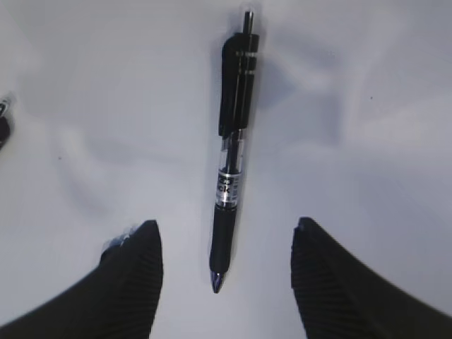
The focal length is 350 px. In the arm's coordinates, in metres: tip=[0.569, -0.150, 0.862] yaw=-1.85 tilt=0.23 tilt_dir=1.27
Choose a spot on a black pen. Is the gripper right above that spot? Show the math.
Black pen: pixel (239, 52)
Going straight down, the gripper lands at: (248, 157)
Offset right in the image: about -0.005 m
Offset up in the image: about 0.052 m
Image right, in the arm's axes = (cos(yaw), sin(yaw)) = (cos(-1.85), sin(-1.85)) = (-0.276, -0.961)
Image up, in the arm's axes = (-sin(yaw), cos(yaw)) = (0.961, -0.276)
Move = offset right * image right + offset up * image up = -0.005 * (-0.276, -0.961) + 0.052 * (0.961, -0.276) = (0.051, -0.010) m
Target = tip + move = (0.569, -0.150) + (0.051, -0.010) = (0.620, -0.160) m
Distance to move = sqrt(0.051^2 + (-0.010)^2) = 0.052 m
Lined up (within 0.02 m)? 0.052 >= 0.02, so no
